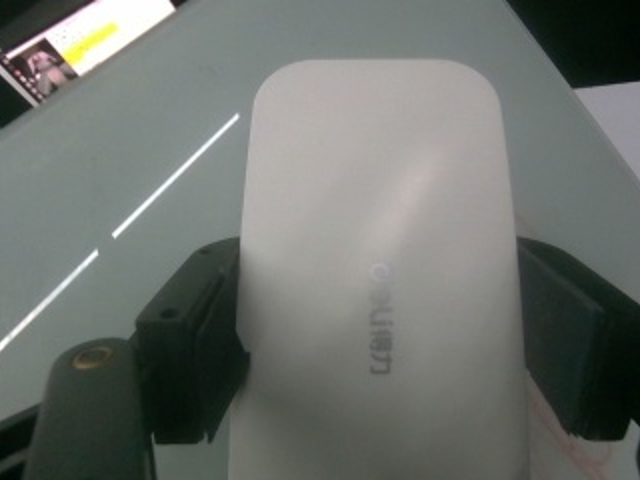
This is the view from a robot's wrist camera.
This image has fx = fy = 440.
Prompt: What's the z-distance of the spot at <297, 269> from the camera (cm)?
Response: 8.7

Prompt: How far does the camera sit from the eraser at <379, 291> (cm)?
Response: 8.4

Prompt: In the actual world, the board at <89, 189> is how far from the eraser at <379, 291> (cm)?
Response: 8.5

Prompt: How far does the camera sit from the board at <89, 189> (cm)?
Response: 11.9

Prompt: depth from camera for the spot at <201, 199>
I need it in cm.
Response: 12.8

Prompt: What's the camera depth reading for the spot at <461, 337> (cm)?
Response: 8.2

Prompt: Depth order question: does the spot at <5, 169> come after the spot at <417, 327> going away from the camera? Reply YES or NO.
Response: YES

